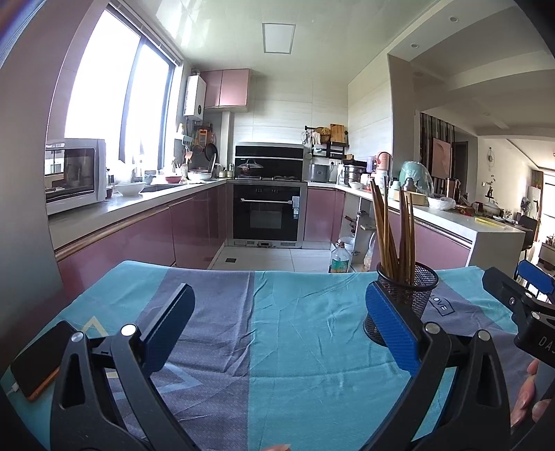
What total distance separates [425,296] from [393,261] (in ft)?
0.24

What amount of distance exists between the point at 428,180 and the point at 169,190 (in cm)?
188.3

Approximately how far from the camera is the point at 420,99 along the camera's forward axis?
2310 mm

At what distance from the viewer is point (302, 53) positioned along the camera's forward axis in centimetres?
179.2

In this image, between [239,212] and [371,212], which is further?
[239,212]

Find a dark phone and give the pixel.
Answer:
(35, 361)

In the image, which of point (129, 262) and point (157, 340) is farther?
point (129, 262)

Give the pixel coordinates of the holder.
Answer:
[406, 298]

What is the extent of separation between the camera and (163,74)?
1.60m

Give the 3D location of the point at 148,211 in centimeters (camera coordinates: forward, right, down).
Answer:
(76.6, -54.8, -5.2)

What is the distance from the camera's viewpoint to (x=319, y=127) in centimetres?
267.1

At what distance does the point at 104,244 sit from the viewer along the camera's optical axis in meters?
0.48

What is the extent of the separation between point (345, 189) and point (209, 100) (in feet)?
6.62

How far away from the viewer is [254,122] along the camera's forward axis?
266.9 centimetres

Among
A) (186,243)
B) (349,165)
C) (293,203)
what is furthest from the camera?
(293,203)

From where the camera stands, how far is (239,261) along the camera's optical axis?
2.10 metres

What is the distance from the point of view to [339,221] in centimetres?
231.2

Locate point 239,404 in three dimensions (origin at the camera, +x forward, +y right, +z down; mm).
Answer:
(143, -38, 169)

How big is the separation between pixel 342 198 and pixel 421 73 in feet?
6.41
